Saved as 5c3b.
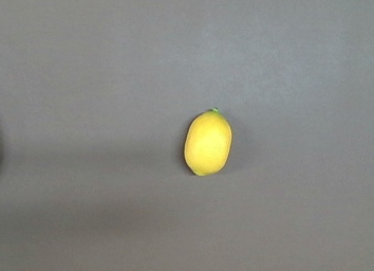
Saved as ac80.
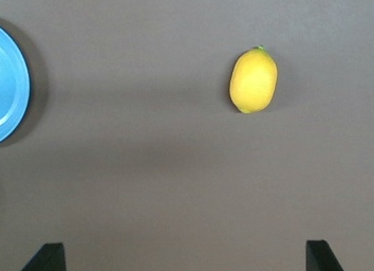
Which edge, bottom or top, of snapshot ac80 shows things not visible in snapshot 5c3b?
bottom

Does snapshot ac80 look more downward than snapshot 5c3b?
yes

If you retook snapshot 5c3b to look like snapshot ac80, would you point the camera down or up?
down

